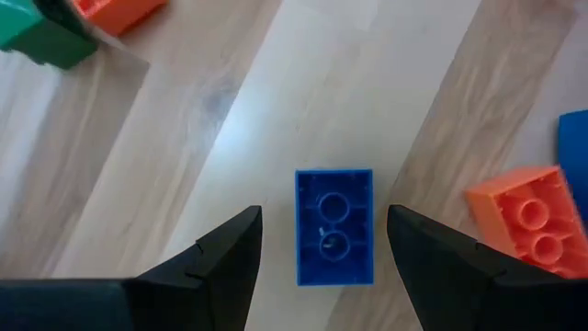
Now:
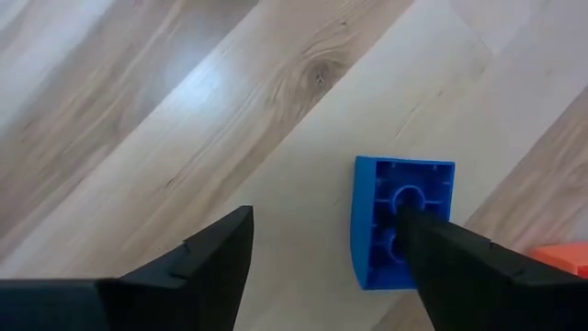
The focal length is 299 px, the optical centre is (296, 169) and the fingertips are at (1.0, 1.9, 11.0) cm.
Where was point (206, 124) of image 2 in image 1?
[139, 176]
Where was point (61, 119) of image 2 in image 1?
[38, 205]
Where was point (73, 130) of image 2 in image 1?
[49, 209]
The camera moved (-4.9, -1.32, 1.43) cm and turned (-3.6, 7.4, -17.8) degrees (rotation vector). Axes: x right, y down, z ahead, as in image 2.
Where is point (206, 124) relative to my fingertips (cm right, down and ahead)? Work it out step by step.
In image 1: (139, 176)
Lens distortion: small
Corrected for the turn = (139, 176) rotated by (3.6, -7.4, 17.8) degrees = (94, 98)
Disparity in x = 94 - 206 = -112 px
Pixels from centre = 94 - 296 = -202 px
Depth = (focal length * move right - pixels from centre * move ahead) / disparity = (299 * (-4.9) - (-202) * 1.43) / (-112) = (-1465.1 - (-288.86)) / (-112) = -1176.24 / (-112) = 10.5 cm
Right of the camera = (x - centre x) * depth / focal length = (206 - 296) * 10.5 / 299 = -3.2 cm
Down from the camera = (y - centre y) * depth / focal length = (124 - 169) * 10.5 / 299 = -1.6 cm
Offset = (right, down, depth) - fingertips = (-3.2, -1.6, 10.5) - (1.0, 1.9, 11.0) = (-4.2, -3.5, -0.5) cm
Is that point where the fingertips would close? no
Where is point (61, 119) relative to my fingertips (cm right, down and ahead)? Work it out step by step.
In image 1: (38, 205)
Lens distortion: small
Corrected for the turn = (38, 205) rotated by (3.6, -7.4, 17.8) degrees = (-34, 92)
Disparity in x = -34 - 61 = -95 px
Pixels from centre = -34 - 296 = -330 px
Depth = (focal length * move right - pixels from centre * move ahead) / disparity = (299 * (-4.9) - (-330) * 1.43) / (-95) = (-1465.1 - (-471.9)) / (-95) = -993.2 / (-95) = 10.5 cm
Right of the camera ≈ -8.4 cm
Down from the camera ≈ -1.7 cm
Offset = (right, down, depth) - fingertips = (-8.4, -1.7, 10.5) - (1.0, 1.9, 11.0) = (-9.4, -3.6, -0.5) cm
Is that point where the fingertips would close? no
